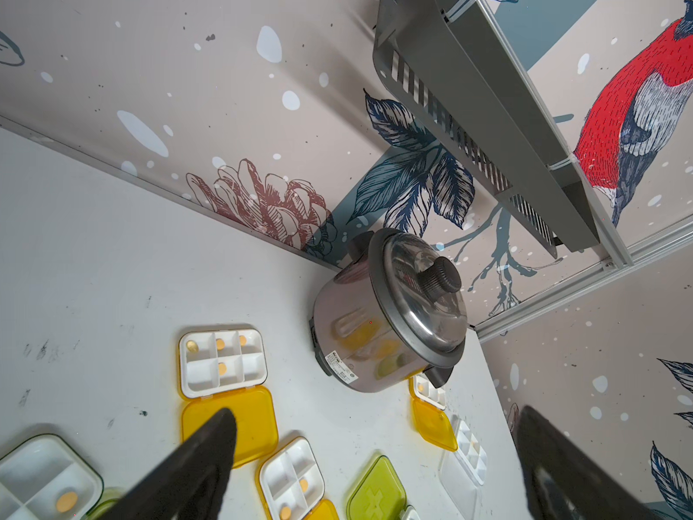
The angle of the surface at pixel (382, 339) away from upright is 2 degrees.
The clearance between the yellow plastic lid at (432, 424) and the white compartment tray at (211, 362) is 29 cm.
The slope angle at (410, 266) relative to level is 9 degrees.
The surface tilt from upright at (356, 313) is 3 degrees.
